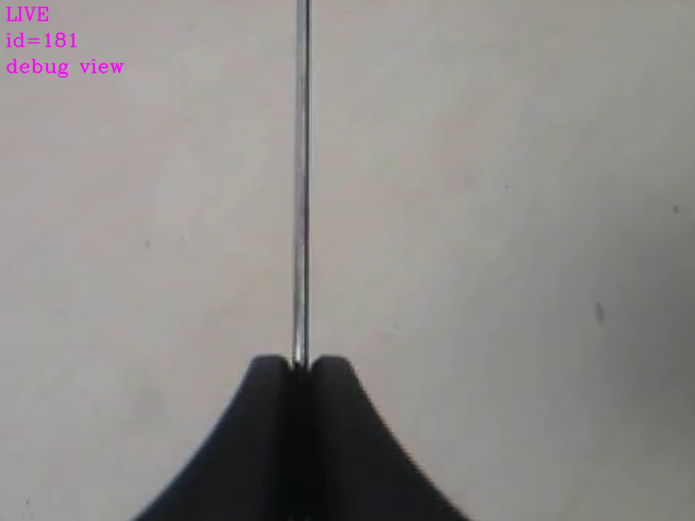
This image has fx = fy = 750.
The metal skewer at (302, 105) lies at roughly 24.1 centimeters from the camera.
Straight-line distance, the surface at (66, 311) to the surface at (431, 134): 12.5 centimeters.
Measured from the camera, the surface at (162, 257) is 23.0 centimeters away.
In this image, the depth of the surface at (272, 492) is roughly 8.1 centimeters.
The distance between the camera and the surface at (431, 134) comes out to 24.0 centimeters.
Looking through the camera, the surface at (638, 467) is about 20.7 centimeters away.
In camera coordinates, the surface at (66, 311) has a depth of 22.6 centimeters.
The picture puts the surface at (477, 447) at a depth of 21.0 centimeters.
